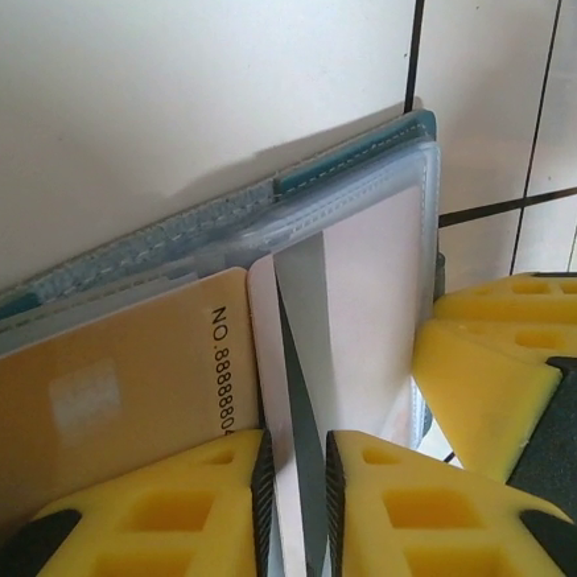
<question>Measuring horizontal pixel position from the image's left edge, is the pale card at [266, 366] farther from that edge than the yellow-orange card at [70, 406]?</question>
<answer>yes</answer>
<question>Suppose a coordinate system puts the yellow-orange card at [70, 406] at a lower x than the pale card at [266, 366]. Toward which image side, right or left, does x increase?</question>
<answer>right</answer>
